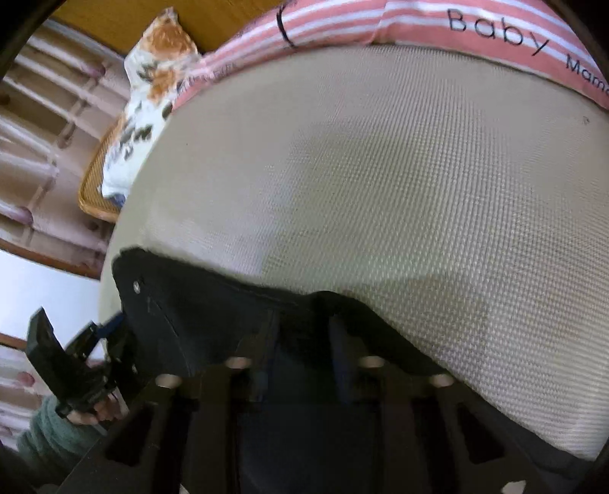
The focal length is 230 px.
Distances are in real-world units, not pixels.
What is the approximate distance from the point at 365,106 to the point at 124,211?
1.732 ft

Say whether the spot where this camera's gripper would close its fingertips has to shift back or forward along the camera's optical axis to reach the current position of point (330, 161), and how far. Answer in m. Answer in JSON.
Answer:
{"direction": "forward", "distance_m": 0.025}

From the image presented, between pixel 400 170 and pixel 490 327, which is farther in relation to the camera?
pixel 400 170

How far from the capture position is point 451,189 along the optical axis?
0.109 m

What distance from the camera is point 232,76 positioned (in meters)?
0.298

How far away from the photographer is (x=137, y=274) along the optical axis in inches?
8.03

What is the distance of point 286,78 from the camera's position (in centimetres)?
21.5

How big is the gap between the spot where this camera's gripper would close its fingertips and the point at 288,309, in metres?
0.012

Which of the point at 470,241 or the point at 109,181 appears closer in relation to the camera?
the point at 470,241

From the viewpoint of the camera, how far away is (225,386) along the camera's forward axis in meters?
0.066

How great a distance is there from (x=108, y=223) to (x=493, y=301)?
1143 mm

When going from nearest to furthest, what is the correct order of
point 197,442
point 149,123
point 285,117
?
point 197,442 → point 285,117 → point 149,123

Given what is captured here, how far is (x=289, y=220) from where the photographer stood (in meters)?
0.159

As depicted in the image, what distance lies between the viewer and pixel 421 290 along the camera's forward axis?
0.108m

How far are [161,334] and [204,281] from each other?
0.225ft

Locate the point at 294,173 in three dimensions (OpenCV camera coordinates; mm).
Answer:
(-7, -64, 168)

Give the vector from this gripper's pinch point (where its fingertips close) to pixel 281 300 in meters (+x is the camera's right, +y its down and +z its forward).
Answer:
(-0.014, -0.012, 0.007)

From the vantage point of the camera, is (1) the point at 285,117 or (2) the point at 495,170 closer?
(2) the point at 495,170

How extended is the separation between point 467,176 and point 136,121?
2.651 feet

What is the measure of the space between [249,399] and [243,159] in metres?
0.203

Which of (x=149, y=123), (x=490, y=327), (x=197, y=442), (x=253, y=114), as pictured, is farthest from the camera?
(x=149, y=123)

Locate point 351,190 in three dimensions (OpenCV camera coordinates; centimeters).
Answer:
(3.0, -4.3, 14.1)

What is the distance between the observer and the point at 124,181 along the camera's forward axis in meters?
0.511

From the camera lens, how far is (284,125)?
18.9 cm

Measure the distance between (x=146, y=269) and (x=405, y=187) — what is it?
239 millimetres

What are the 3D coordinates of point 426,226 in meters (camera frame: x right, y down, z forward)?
(0.066, -0.017, 0.113)

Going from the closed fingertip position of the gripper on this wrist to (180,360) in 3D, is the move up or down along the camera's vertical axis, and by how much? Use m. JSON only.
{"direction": "down", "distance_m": 0.045}
